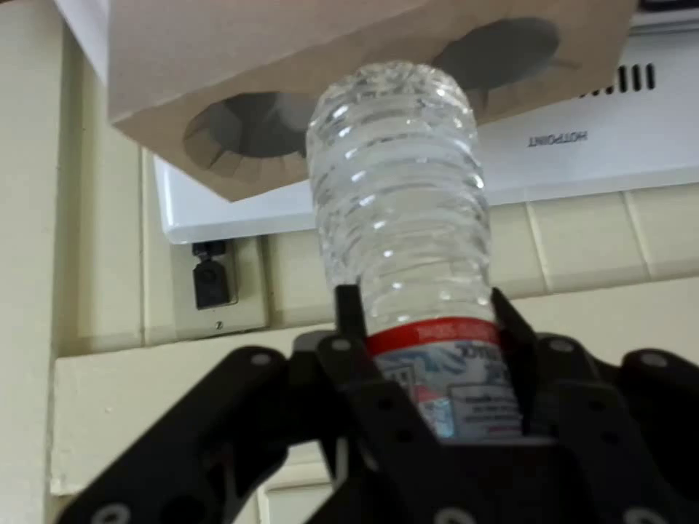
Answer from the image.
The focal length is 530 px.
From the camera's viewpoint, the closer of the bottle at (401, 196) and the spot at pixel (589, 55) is the bottle at (401, 196).
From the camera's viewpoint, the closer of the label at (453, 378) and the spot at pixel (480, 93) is the label at (453, 378).
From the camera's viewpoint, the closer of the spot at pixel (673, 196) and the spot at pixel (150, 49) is the spot at pixel (150, 49).
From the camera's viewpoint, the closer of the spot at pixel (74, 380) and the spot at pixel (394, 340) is the spot at pixel (394, 340).
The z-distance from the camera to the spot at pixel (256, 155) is 28.6 cm.
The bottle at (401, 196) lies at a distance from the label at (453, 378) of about 5.5 cm.
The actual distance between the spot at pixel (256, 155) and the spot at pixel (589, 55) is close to 16.3 cm.
